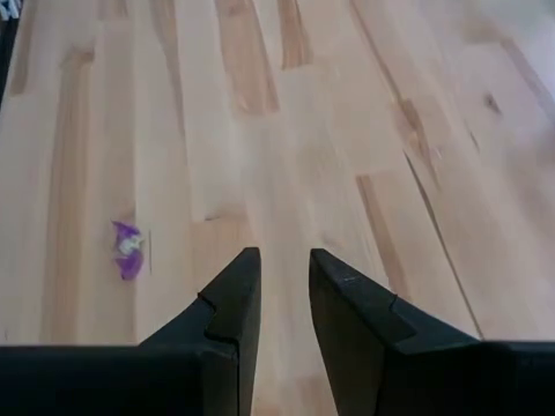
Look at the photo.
In three-dimensional space, how far apart are the surface at x=87, y=27 and the surface at x=24, y=249?
Estimated: 26.3 cm.
Estimate the distance that separates the surface at x=162, y=245 and the surface at x=361, y=305.
About 23.4 cm.
Is the surface at x=87, y=27 more in the foreground than the surface at x=96, y=269? Answer yes or no.
No
Between the surface at x=361, y=305 and the surface at x=394, y=217, which is nearer the lens?
The surface at x=361, y=305 is closer to the camera.
Say the depth of the surface at x=439, y=182.
Approximately 29.1 cm.
Is the surface at x=24, y=249 less than 50 cm from the camera? Answer yes or no.
Yes
What's the straight distance from the surface at x=96, y=269 over to the surface at x=394, y=217?
Roughly 22.6 cm.
what is distance of the surface at x=162, y=245 to the camera
It's 28.3 cm away.
